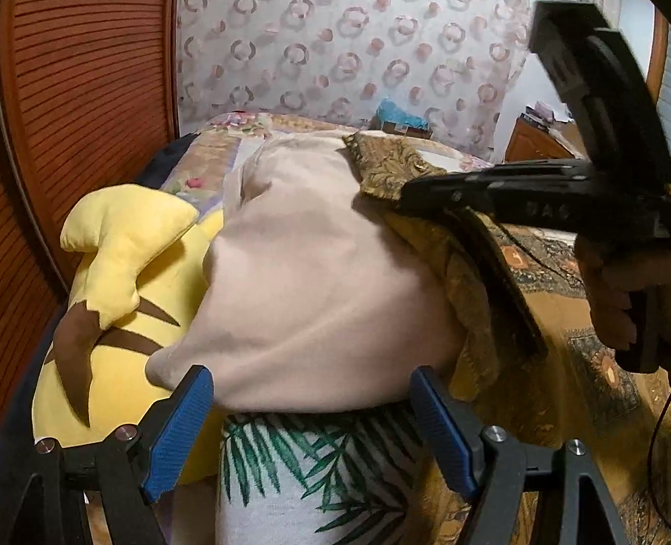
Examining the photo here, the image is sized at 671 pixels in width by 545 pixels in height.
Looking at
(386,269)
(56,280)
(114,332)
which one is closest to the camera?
(386,269)

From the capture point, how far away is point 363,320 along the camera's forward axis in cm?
13.9

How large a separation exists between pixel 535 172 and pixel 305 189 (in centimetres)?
13.1

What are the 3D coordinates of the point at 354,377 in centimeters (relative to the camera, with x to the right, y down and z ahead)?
(0.9, 4.5, 12.9)

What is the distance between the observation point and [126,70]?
55.9 centimetres

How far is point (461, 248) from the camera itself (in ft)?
0.502

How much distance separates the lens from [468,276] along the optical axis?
0.473 ft

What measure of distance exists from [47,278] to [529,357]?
0.761 m

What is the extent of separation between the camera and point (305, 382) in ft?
0.410

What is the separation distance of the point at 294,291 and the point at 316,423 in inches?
2.47

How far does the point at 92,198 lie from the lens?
0.916 ft

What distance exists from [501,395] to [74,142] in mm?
798

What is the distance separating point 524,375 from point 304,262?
14.8 cm

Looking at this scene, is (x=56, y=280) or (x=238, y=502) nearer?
(x=238, y=502)

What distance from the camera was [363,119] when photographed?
1836mm

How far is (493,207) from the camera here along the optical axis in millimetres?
118

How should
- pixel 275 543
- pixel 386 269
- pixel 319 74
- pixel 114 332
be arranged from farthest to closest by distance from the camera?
pixel 319 74 → pixel 114 332 → pixel 386 269 → pixel 275 543

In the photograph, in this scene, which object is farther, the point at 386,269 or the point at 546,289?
the point at 546,289

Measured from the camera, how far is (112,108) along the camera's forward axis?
556mm

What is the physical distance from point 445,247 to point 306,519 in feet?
0.471

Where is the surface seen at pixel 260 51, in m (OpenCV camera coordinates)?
(-0.412, -1.347, 1.487)

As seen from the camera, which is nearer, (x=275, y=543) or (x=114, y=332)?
(x=275, y=543)

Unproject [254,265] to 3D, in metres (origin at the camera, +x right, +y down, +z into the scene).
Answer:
(-0.041, -0.004, 0.154)
